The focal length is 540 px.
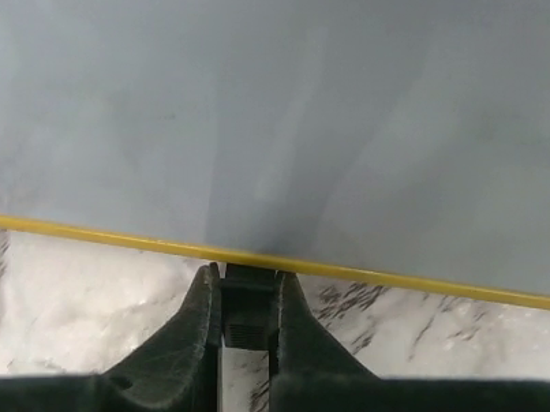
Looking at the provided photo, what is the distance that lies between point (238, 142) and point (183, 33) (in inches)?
1.40

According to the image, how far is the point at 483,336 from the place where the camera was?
0.15 meters

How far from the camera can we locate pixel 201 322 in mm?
102

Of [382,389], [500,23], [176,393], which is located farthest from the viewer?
[500,23]

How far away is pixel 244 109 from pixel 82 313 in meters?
0.08

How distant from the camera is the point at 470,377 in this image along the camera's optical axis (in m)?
0.16

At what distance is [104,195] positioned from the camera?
0.16m

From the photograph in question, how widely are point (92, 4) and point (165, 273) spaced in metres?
0.08

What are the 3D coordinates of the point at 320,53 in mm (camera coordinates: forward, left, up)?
(154, -13, 44)

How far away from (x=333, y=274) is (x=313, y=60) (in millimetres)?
62

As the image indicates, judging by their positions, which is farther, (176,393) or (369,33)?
(369,33)

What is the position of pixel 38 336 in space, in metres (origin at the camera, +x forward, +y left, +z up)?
(0.159, 0.071, -0.039)

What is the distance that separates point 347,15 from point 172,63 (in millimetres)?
52

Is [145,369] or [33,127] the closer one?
[145,369]

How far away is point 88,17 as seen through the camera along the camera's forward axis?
0.515 ft

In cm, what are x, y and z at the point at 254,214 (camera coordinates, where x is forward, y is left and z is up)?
(15.5, 0.6, -0.3)

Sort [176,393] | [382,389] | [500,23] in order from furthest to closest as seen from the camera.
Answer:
[500,23], [176,393], [382,389]

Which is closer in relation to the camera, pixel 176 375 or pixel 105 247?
pixel 176 375

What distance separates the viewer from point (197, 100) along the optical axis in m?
0.15

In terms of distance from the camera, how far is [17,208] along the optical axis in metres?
0.16

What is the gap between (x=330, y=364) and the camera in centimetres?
8.2

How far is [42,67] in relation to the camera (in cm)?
15.8
